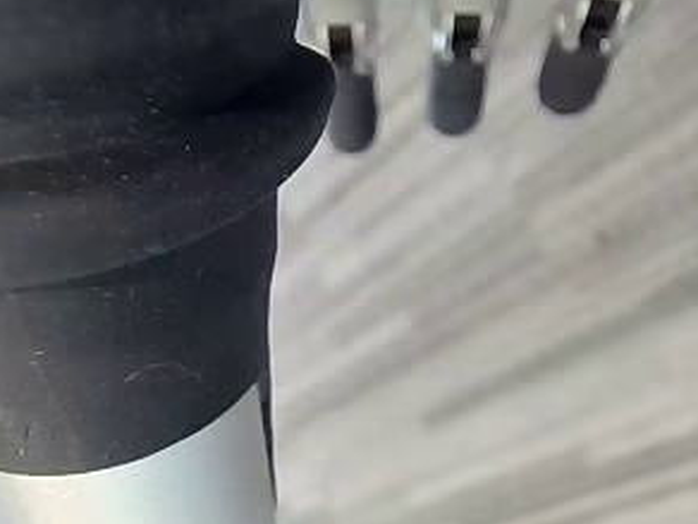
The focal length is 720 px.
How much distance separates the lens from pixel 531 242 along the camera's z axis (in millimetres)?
709

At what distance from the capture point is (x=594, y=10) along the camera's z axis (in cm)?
14.2

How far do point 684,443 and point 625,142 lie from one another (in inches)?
10.75

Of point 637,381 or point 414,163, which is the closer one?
point 637,381

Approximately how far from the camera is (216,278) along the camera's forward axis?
2.42 inches

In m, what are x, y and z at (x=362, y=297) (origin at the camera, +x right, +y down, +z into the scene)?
(0.017, 0.043, 0.881)

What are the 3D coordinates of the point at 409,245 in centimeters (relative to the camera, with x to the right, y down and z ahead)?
(6.9, -1.9, 81.5)

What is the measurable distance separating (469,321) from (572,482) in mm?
188

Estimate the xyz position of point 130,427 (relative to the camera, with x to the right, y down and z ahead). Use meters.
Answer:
(-0.017, 0.013, 0.059)

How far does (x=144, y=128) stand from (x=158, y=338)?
0.055 ft

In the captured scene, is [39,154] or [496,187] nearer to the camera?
[39,154]

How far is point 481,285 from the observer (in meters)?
0.759

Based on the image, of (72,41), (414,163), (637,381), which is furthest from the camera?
(414,163)

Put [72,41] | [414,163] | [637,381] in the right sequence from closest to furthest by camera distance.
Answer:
[72,41]
[637,381]
[414,163]

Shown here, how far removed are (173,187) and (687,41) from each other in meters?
0.619

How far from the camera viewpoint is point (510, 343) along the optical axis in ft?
2.452

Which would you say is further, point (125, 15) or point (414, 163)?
point (414, 163)

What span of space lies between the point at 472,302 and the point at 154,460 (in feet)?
2.390

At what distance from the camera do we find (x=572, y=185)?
2.191 feet

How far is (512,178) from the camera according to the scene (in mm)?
709

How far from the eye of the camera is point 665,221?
61.3 cm

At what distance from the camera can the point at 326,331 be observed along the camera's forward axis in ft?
3.059

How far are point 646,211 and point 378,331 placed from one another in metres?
0.358
